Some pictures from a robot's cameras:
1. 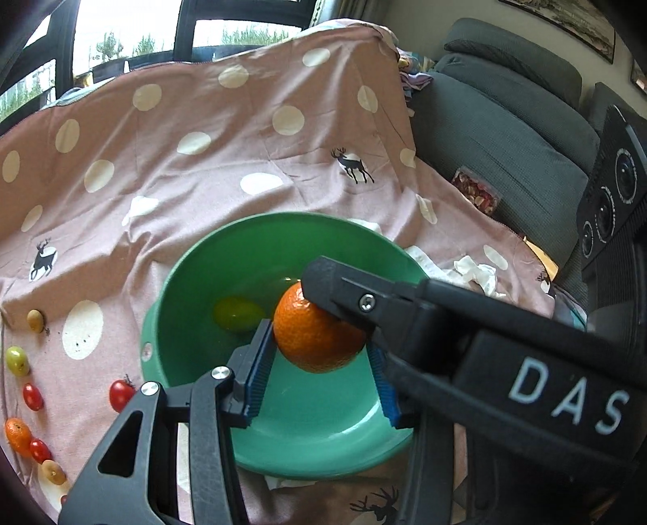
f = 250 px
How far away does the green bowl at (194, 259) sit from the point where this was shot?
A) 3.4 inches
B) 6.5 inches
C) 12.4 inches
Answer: B)
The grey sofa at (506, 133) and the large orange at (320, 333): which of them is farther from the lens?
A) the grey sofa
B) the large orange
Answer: A)
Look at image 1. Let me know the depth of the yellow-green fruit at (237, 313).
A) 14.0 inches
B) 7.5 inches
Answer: B)
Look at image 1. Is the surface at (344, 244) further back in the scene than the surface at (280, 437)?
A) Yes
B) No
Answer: A)
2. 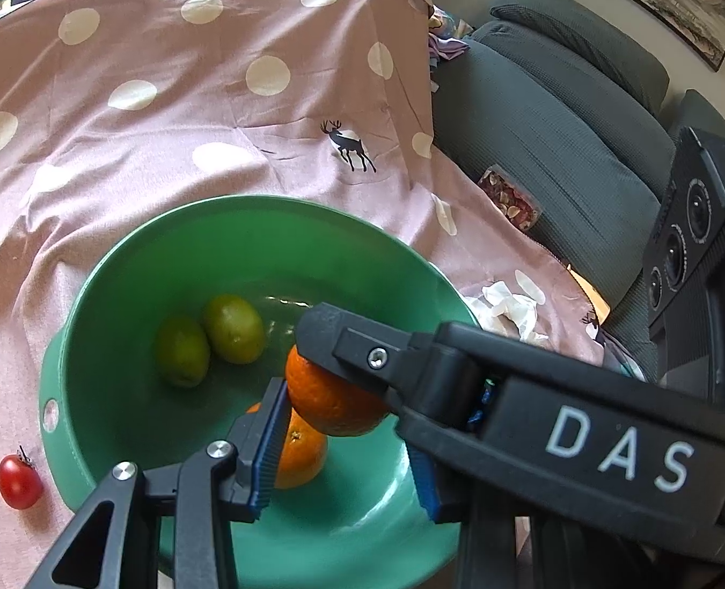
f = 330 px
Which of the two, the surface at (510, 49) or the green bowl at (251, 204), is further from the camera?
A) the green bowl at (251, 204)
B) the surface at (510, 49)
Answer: B)
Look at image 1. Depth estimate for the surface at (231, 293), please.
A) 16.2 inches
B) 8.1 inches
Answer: B)
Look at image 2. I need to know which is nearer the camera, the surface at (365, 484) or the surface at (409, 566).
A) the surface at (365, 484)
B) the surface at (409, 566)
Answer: B)
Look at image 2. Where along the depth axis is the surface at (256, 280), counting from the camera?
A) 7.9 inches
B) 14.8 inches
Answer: A)
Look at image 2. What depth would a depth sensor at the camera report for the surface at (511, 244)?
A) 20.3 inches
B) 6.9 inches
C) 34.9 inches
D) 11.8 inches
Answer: A)
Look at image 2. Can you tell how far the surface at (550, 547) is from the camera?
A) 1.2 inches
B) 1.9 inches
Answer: B)
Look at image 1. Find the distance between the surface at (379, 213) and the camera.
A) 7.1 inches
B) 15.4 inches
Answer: B)
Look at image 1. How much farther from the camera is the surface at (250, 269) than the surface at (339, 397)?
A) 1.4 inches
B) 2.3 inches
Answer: A)
